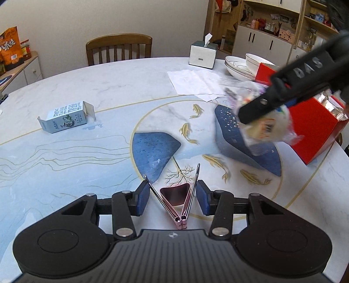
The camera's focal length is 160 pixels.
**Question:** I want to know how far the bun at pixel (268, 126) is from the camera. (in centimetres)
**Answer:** 13.4cm

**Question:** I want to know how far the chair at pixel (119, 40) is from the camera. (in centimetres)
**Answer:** 88.7cm

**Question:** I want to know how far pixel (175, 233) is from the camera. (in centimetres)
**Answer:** 5.9cm

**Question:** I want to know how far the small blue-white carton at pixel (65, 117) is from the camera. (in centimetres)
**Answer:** 22.0cm

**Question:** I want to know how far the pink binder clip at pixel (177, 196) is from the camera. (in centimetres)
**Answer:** 15.9cm

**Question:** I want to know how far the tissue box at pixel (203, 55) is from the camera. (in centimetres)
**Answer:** 47.5cm

